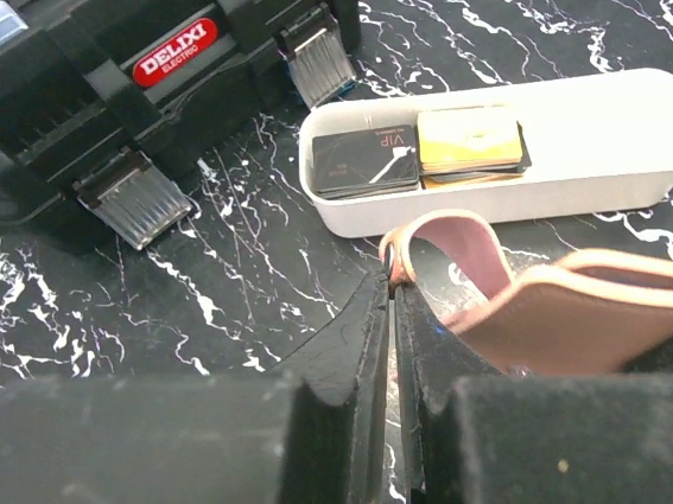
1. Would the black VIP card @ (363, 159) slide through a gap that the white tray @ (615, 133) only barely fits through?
yes
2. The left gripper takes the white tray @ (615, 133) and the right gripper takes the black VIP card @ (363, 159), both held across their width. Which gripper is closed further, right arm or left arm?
right arm
